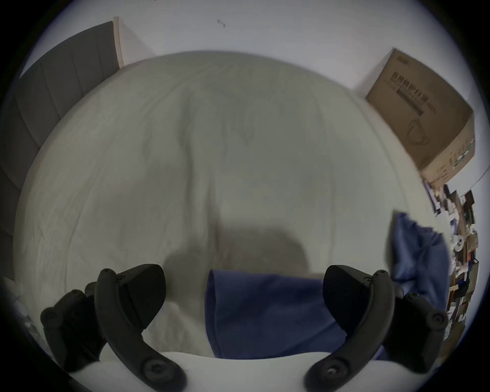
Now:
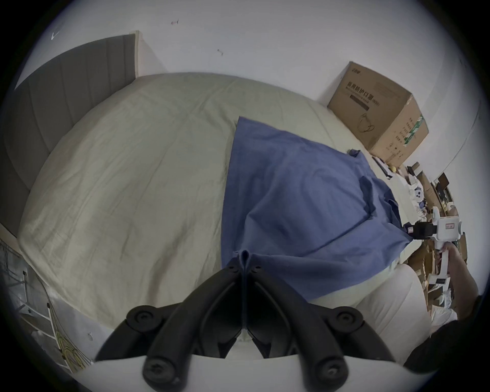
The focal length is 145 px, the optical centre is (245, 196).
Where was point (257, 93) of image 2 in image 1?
[273, 72]
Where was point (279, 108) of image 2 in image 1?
[313, 100]
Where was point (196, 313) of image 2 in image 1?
on the gripper
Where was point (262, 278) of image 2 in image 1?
on the gripper
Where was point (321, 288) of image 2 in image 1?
out of view
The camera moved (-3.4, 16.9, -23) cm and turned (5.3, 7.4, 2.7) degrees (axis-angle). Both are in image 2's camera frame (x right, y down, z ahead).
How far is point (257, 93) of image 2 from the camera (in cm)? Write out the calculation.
Same point in image 1: (273, 72)
Lens distortion: too large to triangulate
Depth by eye: about 58.4 cm
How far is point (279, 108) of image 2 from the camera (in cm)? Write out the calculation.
Same point in image 1: (313, 100)
Lens distortion: too large to triangulate
Depth by eye: about 51.6 cm
